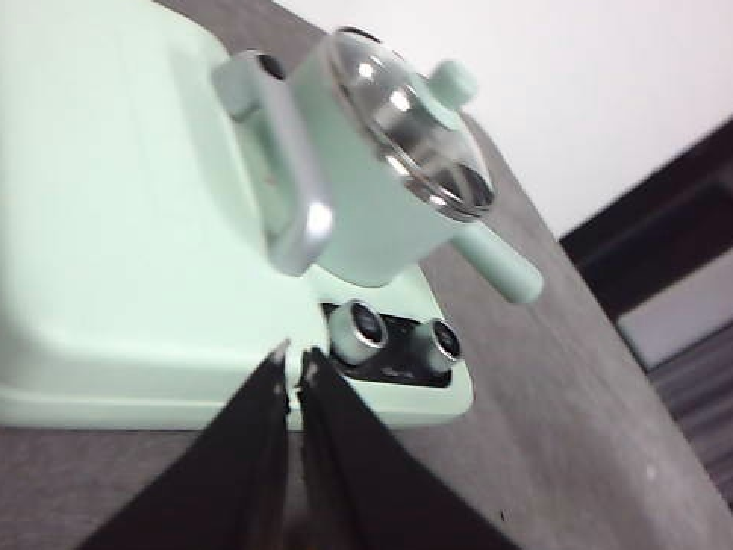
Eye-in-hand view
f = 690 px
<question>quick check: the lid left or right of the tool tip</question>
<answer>right</answer>
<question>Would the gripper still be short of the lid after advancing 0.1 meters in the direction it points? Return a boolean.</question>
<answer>true</answer>
